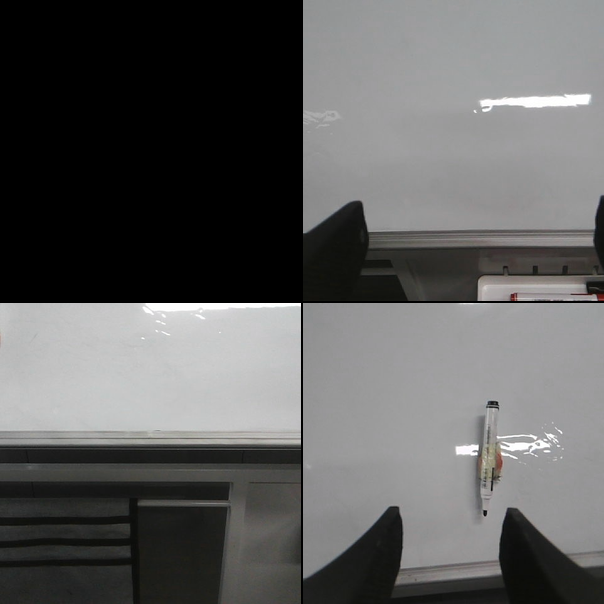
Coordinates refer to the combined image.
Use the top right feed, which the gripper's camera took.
Input: How far to the left or right of where the gripper is pointing is the tray at pixel (x=548, y=289)? Round it. Don't use digits.
Output: Right nine centimetres
Input: In the robot's wrist image, does the tool tip move up or down to aim at the tray at pixel (x=548, y=289)?
Output: Down
Input: how far forward along the tool axis is the tray at pixel (x=548, y=289) relative to the finger tips
Round it. Don't use digits.
Output: Twenty-five centimetres
